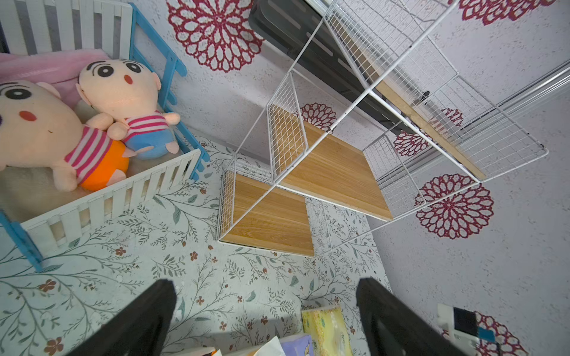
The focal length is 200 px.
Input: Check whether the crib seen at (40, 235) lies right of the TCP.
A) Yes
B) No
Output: B)
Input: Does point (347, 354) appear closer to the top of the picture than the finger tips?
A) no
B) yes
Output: A)
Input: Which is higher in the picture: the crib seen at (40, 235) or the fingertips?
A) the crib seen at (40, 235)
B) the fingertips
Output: A)
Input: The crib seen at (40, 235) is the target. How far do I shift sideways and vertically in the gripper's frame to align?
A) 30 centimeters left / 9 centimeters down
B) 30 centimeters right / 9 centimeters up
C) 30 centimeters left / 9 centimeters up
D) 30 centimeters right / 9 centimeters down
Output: A)
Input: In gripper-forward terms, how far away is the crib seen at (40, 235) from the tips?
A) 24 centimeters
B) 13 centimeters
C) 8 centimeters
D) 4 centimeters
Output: B)
